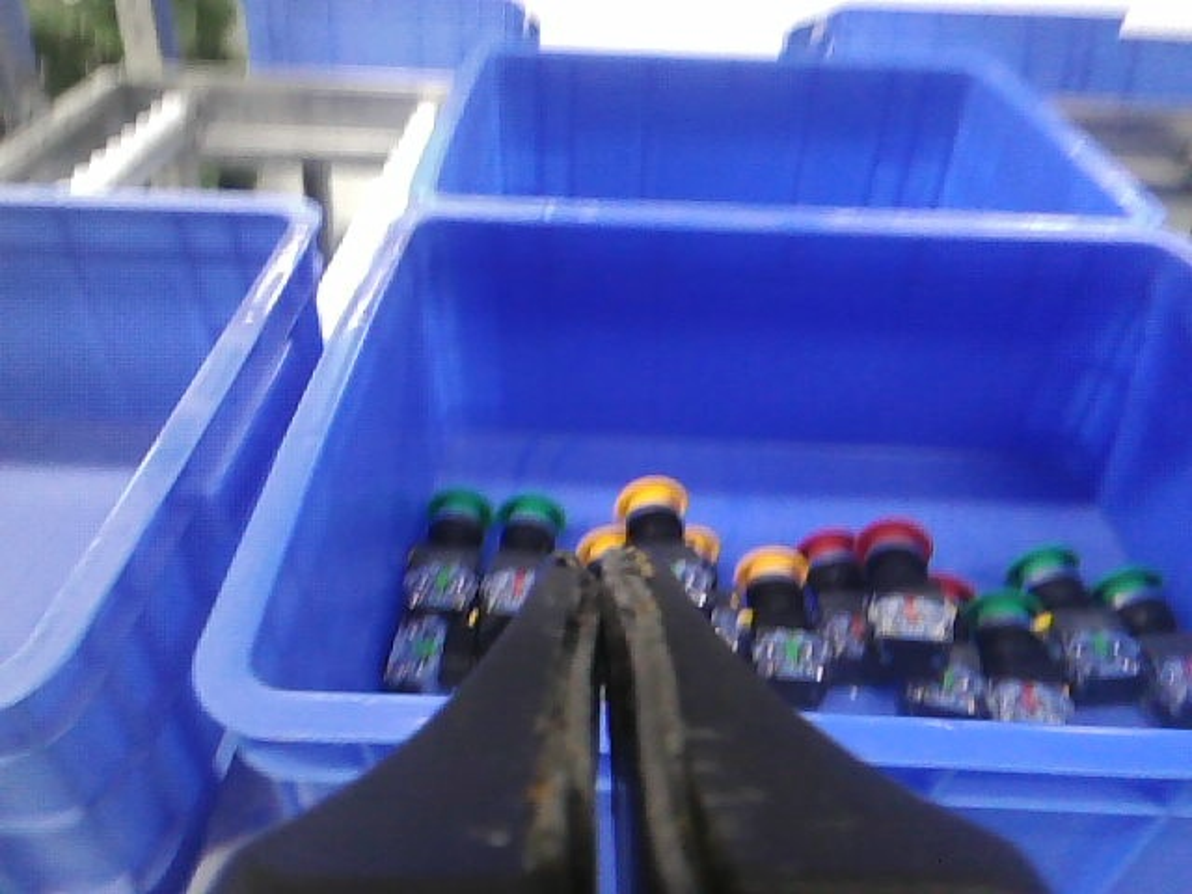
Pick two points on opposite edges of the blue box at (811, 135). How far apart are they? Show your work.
Physical span ≈ 43.5 cm
Opposite edges: (438, 125), (1093, 144)
Apparent span = √((1093 − 438)² + (144 − 125)²) = 655 px
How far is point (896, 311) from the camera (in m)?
0.522
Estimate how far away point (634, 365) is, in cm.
55.1
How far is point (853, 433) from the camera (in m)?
0.578
